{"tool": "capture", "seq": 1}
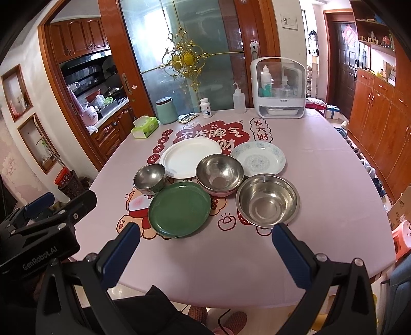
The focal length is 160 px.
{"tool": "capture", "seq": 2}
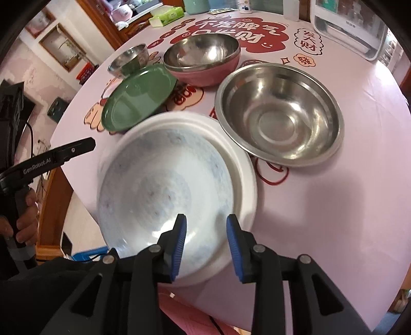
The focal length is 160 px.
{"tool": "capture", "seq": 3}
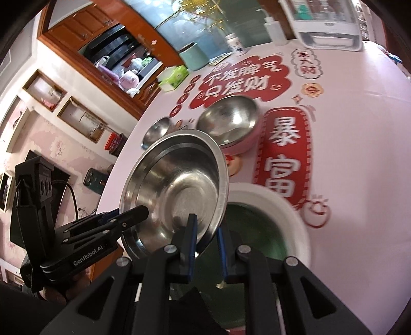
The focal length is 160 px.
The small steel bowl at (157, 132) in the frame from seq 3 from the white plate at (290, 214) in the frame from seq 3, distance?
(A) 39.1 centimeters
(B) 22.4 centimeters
(A)
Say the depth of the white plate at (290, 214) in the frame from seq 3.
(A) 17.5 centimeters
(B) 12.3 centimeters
(A)
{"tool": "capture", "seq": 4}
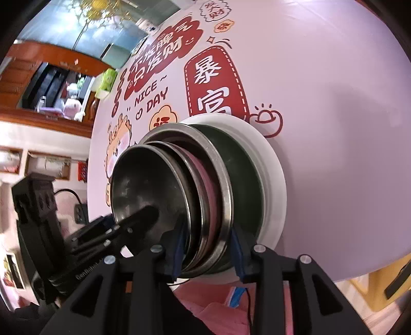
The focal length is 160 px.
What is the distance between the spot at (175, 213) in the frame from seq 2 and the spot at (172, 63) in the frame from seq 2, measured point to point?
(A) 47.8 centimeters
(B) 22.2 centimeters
(B)
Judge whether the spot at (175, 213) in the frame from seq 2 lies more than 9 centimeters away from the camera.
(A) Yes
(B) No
(A)
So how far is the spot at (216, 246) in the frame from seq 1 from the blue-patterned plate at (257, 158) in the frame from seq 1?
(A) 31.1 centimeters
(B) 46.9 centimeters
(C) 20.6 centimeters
(A)
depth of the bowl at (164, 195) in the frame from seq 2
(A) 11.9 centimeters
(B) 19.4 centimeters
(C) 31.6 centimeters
(B)
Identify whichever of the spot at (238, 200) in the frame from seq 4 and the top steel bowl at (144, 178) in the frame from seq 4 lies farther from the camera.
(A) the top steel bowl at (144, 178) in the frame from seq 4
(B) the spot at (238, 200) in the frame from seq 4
(A)
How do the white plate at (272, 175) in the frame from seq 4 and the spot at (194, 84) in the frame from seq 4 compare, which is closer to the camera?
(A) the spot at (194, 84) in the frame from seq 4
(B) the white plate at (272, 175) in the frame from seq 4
(B)
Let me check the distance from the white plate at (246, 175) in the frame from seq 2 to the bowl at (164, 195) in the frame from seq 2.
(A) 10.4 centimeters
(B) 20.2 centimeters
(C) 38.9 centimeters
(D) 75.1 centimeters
(A)
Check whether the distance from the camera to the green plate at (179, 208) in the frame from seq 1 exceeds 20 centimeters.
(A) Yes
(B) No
(A)
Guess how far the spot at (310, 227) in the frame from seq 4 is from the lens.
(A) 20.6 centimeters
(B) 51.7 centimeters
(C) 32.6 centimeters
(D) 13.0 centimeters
(D)
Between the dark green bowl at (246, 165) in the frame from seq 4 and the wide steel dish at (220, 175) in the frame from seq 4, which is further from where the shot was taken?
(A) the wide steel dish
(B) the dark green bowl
(B)
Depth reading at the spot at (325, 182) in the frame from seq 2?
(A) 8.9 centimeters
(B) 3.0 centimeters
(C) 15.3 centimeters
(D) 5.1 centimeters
(C)
